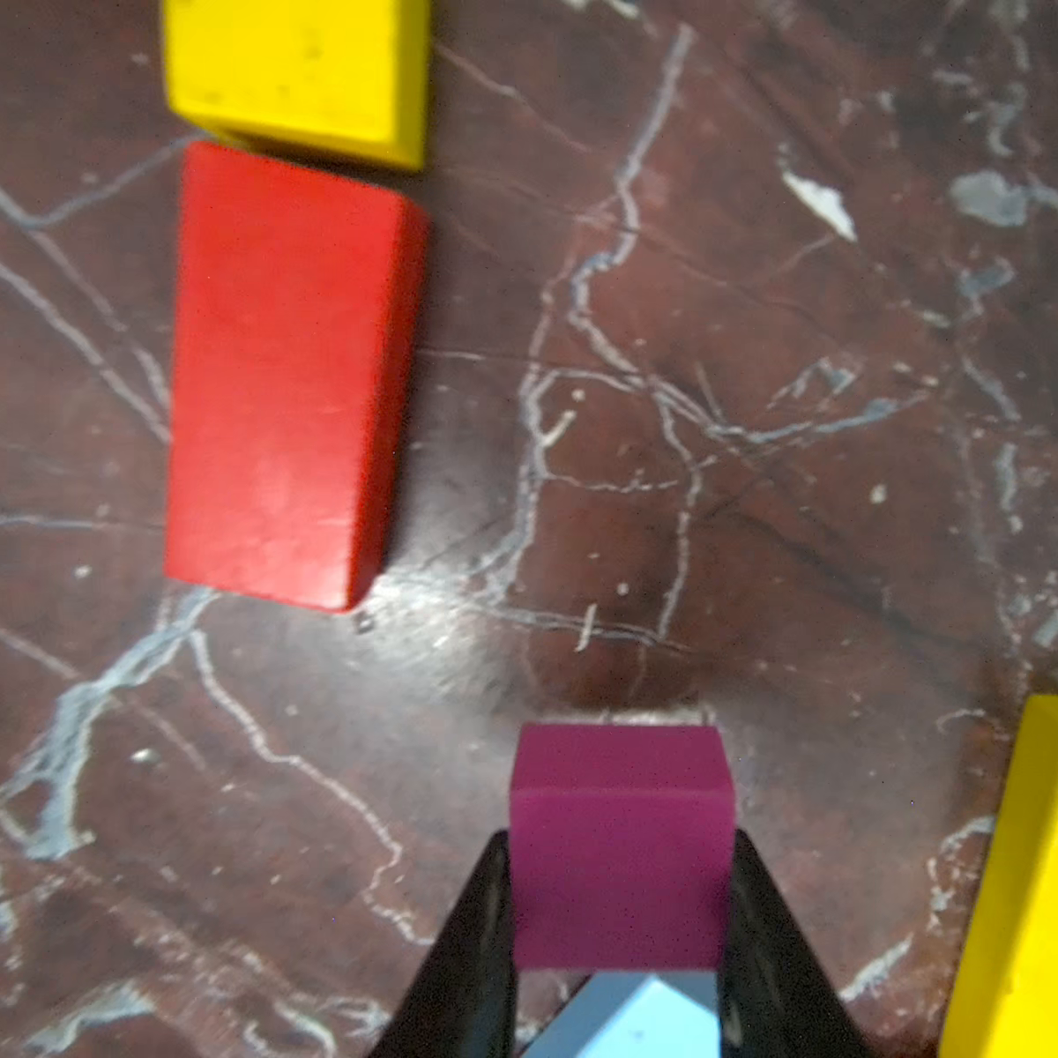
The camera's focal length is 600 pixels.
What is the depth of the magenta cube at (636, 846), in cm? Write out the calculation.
Physical size ≈ 3.0 cm
Edge pixels: (508, 846), (734, 846)
Size in pixels = 734 - 508 = 226 px
Depth = focal length · physical size / size in pixels = 600 · 3.0 / 226 = 8.0 cm
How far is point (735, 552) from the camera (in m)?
0.11
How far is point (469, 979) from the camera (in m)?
0.07
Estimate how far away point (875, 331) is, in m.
0.10
